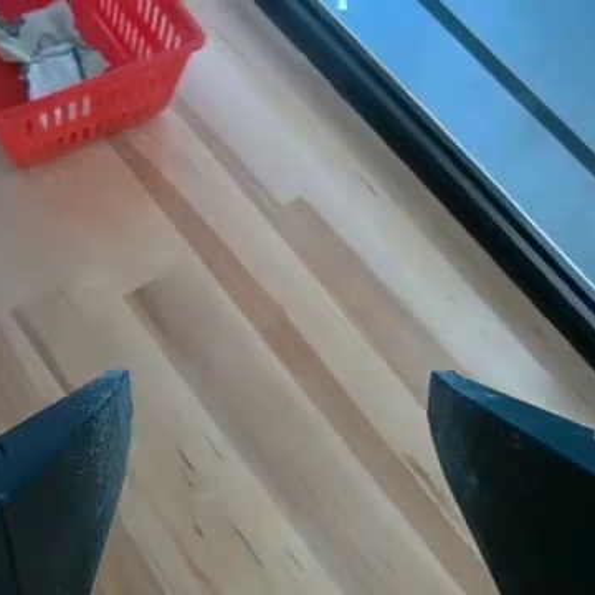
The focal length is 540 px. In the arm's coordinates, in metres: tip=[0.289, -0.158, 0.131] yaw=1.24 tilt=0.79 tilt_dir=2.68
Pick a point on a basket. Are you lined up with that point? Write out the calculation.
Basket: pixel (146, 33)
Going straight down, the gripper lands at: (218, 470)
Gap right in the picture ≈ -0.046 m
Gap up in the picture ≈ 0.217 m
Picture right, in the arm's axes = (cos(yaw), sin(yaw)) = (cos(1.24), sin(1.24)) = (0.325, 0.946)
Picture up, in the arm's axes = (-sin(yaw), cos(yaw)) = (-0.946, 0.325)
Move = gap right × picture right + gap up × picture up = -0.046 × (0.325, 0.946) + 0.217 × (-0.946, 0.325) = (-0.220, 0.027) m
New position = tip + move = (0.289, -0.158) + (-0.220, 0.027) = (0.069, -0.131) m
Length of the move = √((-0.220)² + 0.027²) = 0.222 m
Lined up (within 0.02 m)? 0.222 ≥ 0.02, so no
